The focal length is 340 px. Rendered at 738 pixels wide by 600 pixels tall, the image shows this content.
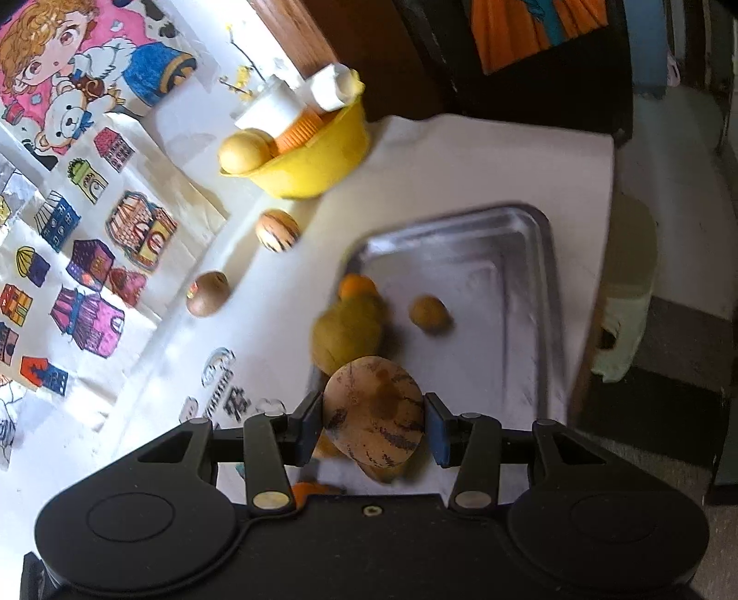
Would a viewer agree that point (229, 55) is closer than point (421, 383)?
No

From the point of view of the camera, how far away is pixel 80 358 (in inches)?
13.17

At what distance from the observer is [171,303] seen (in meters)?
0.438

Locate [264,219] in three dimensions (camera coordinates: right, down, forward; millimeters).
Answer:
(-128, -117, 385)

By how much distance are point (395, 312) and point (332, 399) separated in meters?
0.177

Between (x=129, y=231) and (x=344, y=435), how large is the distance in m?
0.417

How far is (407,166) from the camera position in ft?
1.277

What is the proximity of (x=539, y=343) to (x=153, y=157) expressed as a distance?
0.488 metres

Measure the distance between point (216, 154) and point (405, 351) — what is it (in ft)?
1.323

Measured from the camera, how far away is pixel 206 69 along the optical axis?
36.1 cm

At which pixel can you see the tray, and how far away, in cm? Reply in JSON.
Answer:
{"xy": [521, 296], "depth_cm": 24.7}

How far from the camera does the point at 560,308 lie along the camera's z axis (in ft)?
0.696

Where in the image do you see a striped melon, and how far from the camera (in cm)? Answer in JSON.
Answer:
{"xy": [374, 418], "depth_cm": 12.3}

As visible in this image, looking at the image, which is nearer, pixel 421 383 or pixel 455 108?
pixel 421 383

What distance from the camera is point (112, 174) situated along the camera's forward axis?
316 mm

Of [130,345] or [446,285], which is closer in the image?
[446,285]

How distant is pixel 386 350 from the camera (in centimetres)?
28.6

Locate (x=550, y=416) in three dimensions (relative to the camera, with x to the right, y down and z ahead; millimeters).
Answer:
(112, 62, 190)

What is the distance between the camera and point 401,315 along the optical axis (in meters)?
0.296
